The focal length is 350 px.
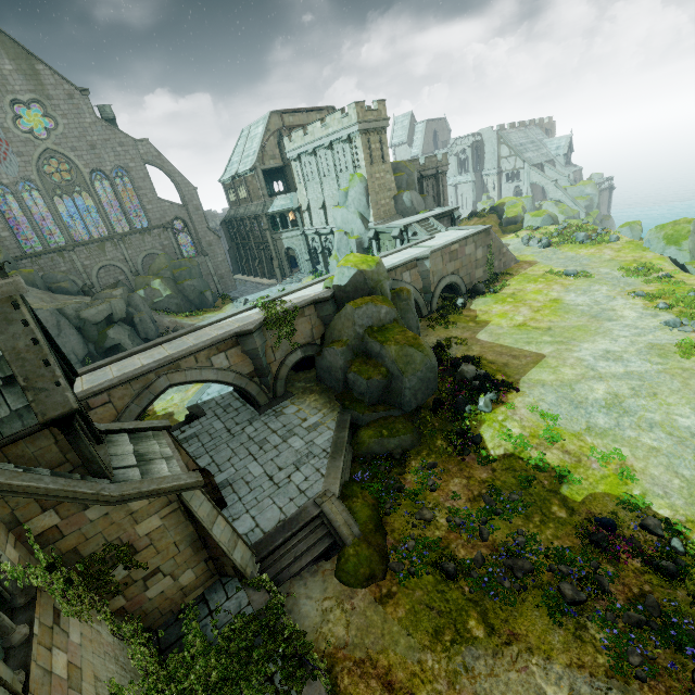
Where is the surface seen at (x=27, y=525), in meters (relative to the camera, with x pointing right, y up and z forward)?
(-7.29, -4.05, 7.92)

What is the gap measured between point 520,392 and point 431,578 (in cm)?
956

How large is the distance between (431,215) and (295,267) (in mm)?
24750

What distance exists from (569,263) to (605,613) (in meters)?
30.2

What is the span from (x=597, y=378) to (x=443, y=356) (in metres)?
7.60

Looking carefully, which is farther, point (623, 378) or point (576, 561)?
point (623, 378)

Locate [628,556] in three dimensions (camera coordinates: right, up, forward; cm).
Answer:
(856, -637, 1059)

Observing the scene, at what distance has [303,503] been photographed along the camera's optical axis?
13.6 m

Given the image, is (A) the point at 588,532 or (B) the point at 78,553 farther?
(A) the point at 588,532

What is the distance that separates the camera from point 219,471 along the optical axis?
53.4ft

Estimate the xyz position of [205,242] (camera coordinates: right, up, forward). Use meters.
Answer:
(-19.37, 14.32, 47.50)

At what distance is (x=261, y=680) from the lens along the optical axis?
8758 mm

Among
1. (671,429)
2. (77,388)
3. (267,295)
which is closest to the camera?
(671,429)

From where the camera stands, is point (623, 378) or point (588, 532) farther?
point (623, 378)

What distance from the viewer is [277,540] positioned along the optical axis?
40.6ft

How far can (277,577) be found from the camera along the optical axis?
12.0m

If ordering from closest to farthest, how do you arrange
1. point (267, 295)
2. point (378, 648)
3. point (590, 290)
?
point (378, 648) → point (267, 295) → point (590, 290)

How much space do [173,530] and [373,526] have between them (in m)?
6.95

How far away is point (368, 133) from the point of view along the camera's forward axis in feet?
110

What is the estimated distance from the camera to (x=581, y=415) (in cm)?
1520

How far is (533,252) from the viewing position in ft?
122

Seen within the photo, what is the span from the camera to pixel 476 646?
9477mm

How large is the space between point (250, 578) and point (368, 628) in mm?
4006
